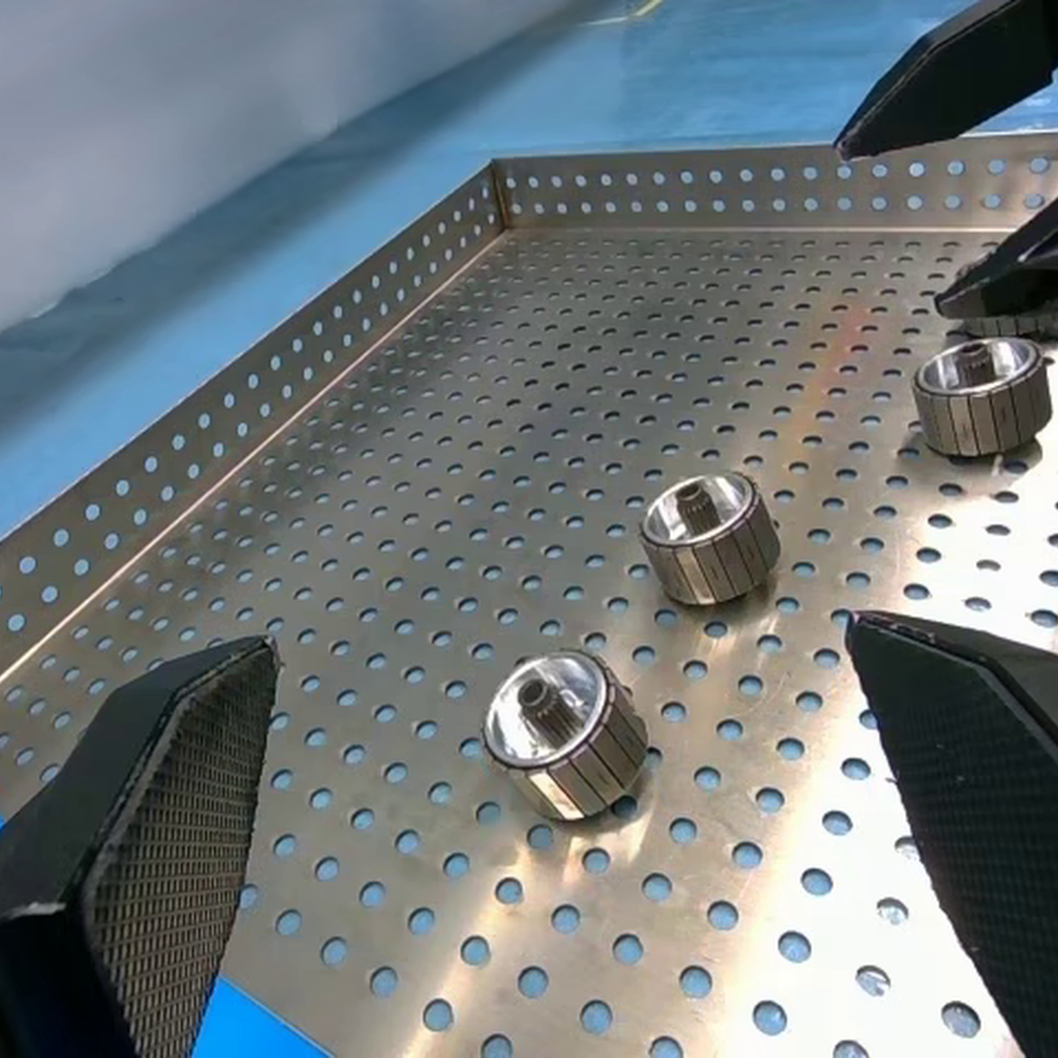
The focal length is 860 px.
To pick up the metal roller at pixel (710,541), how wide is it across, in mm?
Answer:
37
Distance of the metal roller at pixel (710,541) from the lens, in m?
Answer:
0.245
